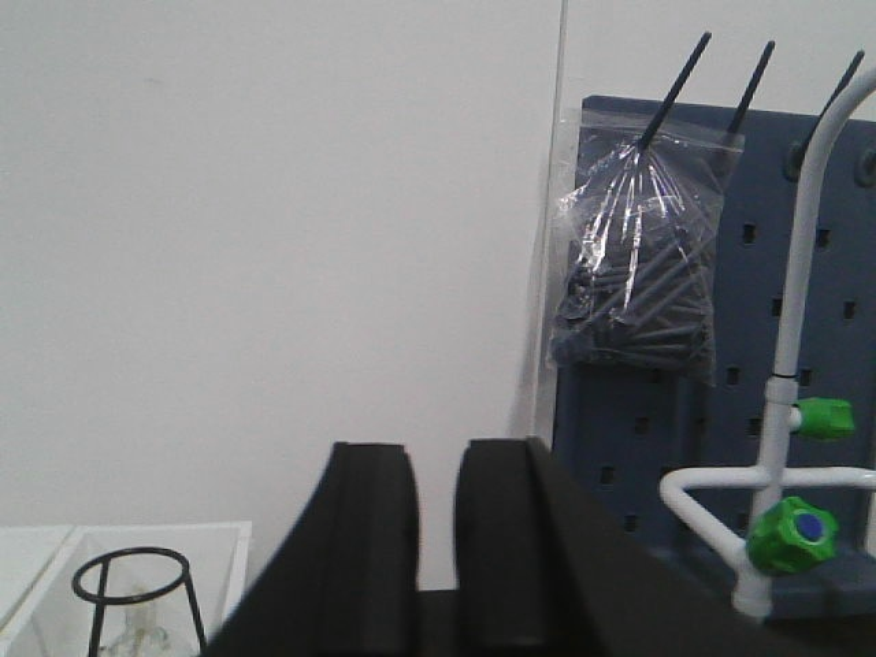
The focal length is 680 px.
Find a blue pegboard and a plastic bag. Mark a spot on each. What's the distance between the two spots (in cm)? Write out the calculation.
Blue pegboard: pixel (631, 424), depth ≈ 74.9 cm
Plastic bag: pixel (639, 218), depth ≈ 68.7 cm
Gap in the image plane ≈ 21.9 cm
Depth gap = 74.9 − 68.7 = 6.2 cm
Total distance = √(gap in the image plane² + depth gap²) = √(21.9² + 6.2²) = 22.8 cm
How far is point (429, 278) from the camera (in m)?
0.718
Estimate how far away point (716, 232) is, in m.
0.695
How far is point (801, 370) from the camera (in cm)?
77.9
